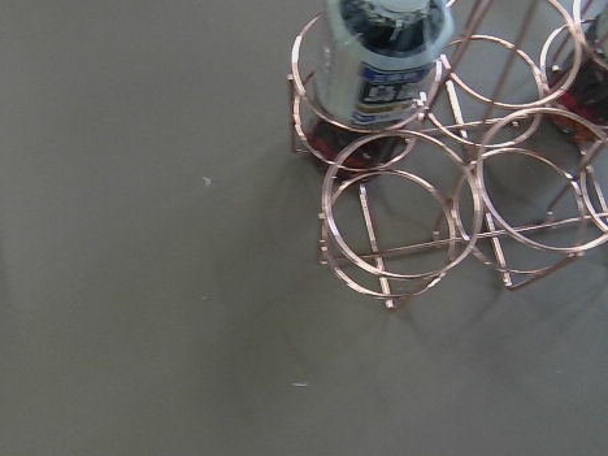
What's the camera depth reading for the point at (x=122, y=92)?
47.2 centimeters

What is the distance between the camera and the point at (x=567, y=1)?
50.5 centimeters

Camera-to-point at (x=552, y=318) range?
42.4 centimeters

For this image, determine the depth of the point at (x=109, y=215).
44.3 centimeters

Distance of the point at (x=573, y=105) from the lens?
42.5 centimeters

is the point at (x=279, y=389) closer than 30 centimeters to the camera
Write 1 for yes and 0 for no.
0

